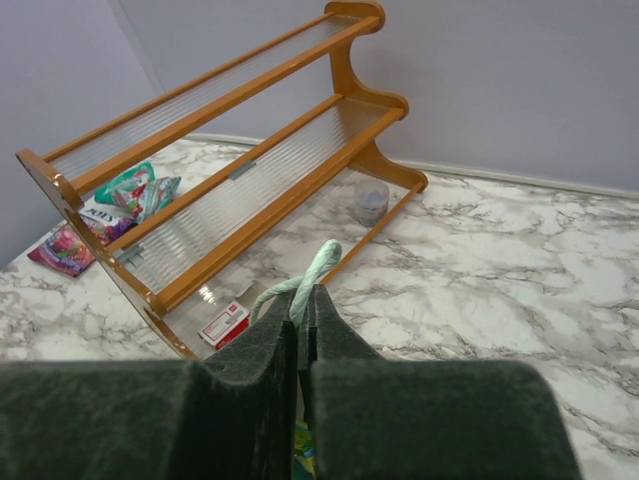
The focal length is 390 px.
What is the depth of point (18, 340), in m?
0.61
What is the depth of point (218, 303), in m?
0.60
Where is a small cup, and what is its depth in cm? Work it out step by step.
Position in the image: (371, 200)
Edge pixels: (355, 201), (388, 204)
Apparent size = sqrt((388 - 355)^2 + (204 - 201)^2) = 33 px
Actual size ≈ 5.5 cm
Distance from the camera = focal length * actual size / apparent size = 390 * 5.5 / 33 = 65.0 cm
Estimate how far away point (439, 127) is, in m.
0.74
